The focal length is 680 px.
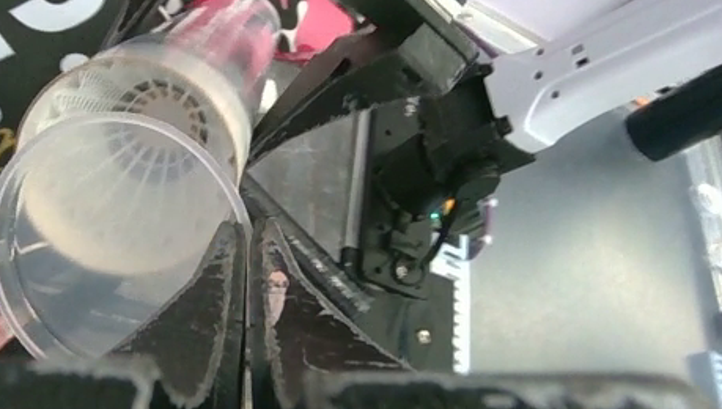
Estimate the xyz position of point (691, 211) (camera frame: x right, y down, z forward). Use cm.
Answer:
(40.6, 0.6, 92.1)

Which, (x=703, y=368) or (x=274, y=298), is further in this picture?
(x=703, y=368)

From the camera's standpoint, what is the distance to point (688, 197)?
0.93 metres

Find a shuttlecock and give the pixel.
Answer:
[132,107]

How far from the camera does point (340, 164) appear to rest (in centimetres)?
60.6

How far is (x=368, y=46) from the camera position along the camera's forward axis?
232mm

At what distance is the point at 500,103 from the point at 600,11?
1.360 ft

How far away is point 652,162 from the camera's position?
0.92 metres

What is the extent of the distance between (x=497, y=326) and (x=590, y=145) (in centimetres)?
31.5

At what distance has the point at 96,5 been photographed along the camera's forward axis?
18.13 inches

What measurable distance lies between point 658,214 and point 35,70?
2.398 feet

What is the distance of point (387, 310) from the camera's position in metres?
0.57

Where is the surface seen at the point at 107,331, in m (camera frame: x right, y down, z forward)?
(-0.067, 0.034, 0.174)

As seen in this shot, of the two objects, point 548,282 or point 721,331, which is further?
point 721,331

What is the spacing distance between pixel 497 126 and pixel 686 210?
0.52 meters

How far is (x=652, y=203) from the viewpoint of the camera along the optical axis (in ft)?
2.88

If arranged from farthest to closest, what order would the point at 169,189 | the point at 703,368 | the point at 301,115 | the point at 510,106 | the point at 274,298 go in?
the point at 703,368 → the point at 510,106 → the point at 301,115 → the point at 169,189 → the point at 274,298

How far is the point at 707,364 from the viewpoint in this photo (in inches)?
31.53
